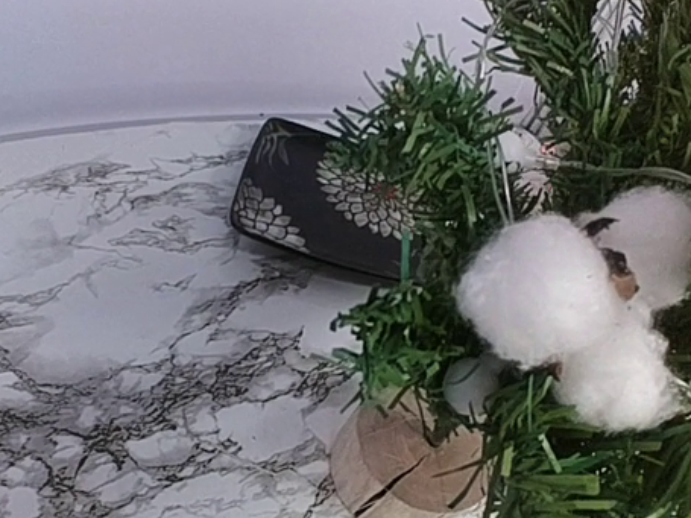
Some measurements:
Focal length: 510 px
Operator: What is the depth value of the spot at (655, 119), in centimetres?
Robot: 13.7
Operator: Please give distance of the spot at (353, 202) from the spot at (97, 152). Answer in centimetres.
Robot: 24.8
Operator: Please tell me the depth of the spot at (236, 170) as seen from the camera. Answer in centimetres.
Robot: 48.1
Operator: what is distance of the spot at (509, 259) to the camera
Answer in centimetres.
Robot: 9.2
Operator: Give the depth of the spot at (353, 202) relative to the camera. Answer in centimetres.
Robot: 49.0
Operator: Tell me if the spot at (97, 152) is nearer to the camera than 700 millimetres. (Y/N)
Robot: Y.
